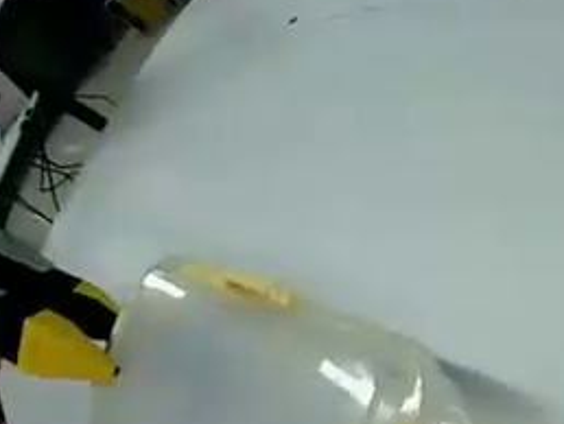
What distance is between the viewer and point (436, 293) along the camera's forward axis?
19.9 centimetres

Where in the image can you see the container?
(250,418)

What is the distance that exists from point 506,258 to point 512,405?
0.212 feet

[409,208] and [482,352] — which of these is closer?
[482,352]

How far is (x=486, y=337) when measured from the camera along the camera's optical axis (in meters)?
0.171

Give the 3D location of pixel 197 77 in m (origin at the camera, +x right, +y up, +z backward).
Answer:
(-0.110, 0.178, -0.580)

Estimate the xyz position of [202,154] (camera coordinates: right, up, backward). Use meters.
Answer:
(-0.077, 0.058, -0.442)

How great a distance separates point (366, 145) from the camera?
285 mm

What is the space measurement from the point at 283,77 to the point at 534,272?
11.78 inches

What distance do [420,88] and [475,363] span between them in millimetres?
179

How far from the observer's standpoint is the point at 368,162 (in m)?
0.274

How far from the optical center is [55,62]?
5036 millimetres

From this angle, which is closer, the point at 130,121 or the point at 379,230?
the point at 379,230

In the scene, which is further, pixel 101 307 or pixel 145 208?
pixel 145 208

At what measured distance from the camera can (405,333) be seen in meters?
0.199

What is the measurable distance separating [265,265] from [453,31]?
20.5 cm

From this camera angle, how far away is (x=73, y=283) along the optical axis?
252 mm

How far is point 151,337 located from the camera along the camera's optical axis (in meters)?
0.210
